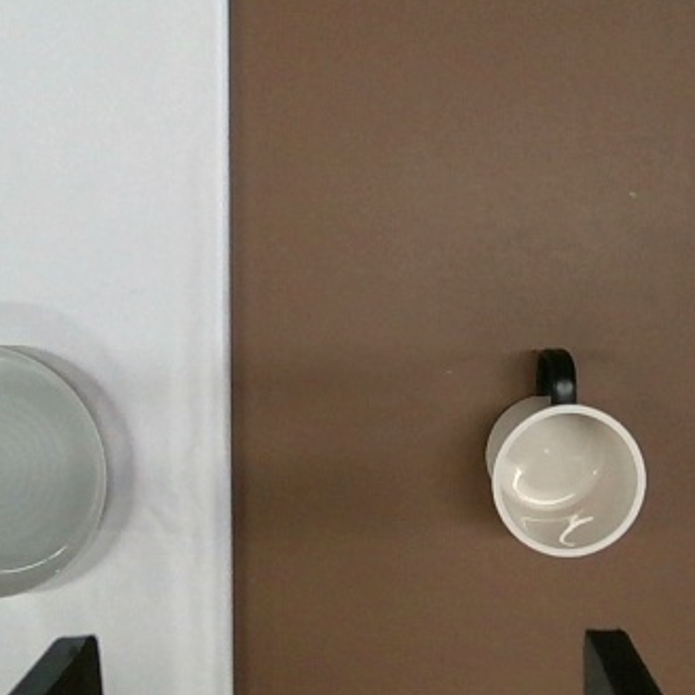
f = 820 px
How far left or right should I steer the arm to line up with the white mug located at (564,462) (inches)?
Answer:
right 5.3 inches
Give me the depth of the white mug located at (564,462). Report lengths in inches.
Answer:
around 23.3 inches
